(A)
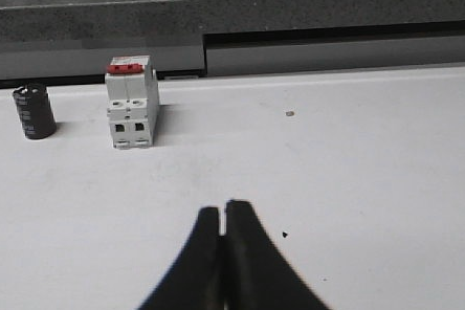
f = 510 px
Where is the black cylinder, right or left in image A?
left
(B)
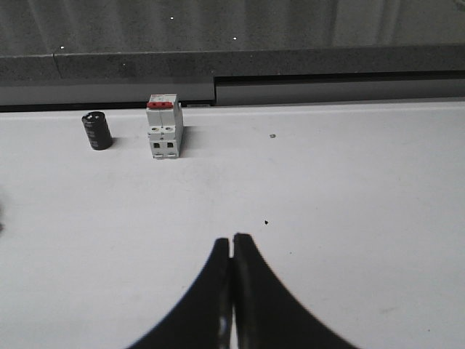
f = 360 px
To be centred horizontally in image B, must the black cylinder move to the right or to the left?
right
